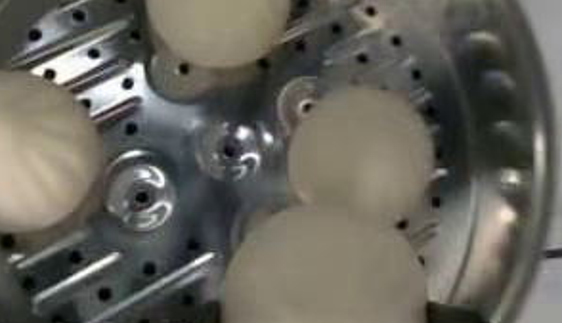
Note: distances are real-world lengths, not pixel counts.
The distance of point (339, 14) from point (14, 260) is about 21.8 centimetres.
The distance of point (67, 31) from point (358, 297) is about 21.6 centimetres.
The distance of point (14, 111) from point (77, 266) is about 8.3 centimetres.
The z-distance from the camera to point (339, 14) is 36.5 centimetres.
The distance from the camera to point (358, 297) is 22.7 centimetres.
Of point (67, 31) and point (513, 241), nearest the camera position is point (513, 241).
